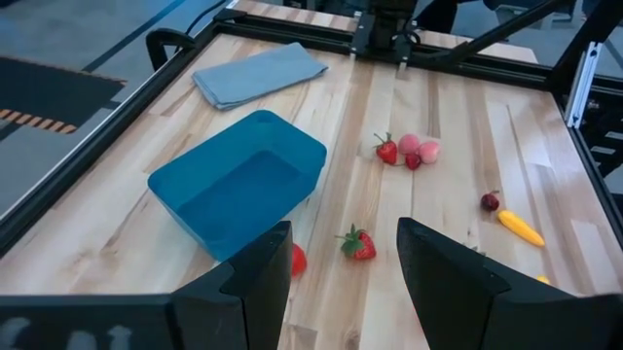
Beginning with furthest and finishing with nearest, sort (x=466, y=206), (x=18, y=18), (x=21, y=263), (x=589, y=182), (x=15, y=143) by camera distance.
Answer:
1. (x=18, y=18)
2. (x=15, y=143)
3. (x=589, y=182)
4. (x=466, y=206)
5. (x=21, y=263)

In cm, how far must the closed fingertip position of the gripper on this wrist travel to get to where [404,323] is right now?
27.3

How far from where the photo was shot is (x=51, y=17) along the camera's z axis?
7.856 ft

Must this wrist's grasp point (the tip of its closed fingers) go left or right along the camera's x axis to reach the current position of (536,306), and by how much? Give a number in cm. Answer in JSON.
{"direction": "right", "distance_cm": 2.3}

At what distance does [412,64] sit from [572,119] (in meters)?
0.311

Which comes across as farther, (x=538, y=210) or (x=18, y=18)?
(x=18, y=18)

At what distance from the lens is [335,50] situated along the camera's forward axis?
2.228 ft

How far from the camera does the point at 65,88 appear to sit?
1.848 metres

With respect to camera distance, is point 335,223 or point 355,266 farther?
point 335,223

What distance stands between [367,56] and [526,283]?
0.664 meters

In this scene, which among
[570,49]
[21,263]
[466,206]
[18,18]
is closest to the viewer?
[21,263]

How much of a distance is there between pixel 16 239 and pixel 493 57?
0.857 m

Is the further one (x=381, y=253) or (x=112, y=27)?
(x=112, y=27)

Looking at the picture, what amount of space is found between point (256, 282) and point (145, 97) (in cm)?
55.9

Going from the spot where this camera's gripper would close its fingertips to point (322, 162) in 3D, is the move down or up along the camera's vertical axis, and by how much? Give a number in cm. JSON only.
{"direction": "up", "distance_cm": 3.8}

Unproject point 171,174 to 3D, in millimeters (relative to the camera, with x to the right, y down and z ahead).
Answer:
(-170, -4, 374)

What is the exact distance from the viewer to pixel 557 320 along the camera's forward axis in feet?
0.143

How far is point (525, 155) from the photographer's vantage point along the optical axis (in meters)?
0.513

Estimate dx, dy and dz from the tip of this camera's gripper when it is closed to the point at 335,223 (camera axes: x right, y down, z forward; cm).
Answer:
(1.6, 3.9, 29.7)

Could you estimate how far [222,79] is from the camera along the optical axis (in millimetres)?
574

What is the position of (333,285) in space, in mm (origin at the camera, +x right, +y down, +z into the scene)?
(21, 120, 353)

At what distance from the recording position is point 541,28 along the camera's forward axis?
8.133ft

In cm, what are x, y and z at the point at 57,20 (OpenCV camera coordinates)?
(-195.7, -119.9, 237.9)

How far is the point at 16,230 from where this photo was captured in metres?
0.361

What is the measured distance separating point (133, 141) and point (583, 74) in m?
0.775

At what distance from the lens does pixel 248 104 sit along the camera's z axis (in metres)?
0.551

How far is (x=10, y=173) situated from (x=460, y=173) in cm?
189.4
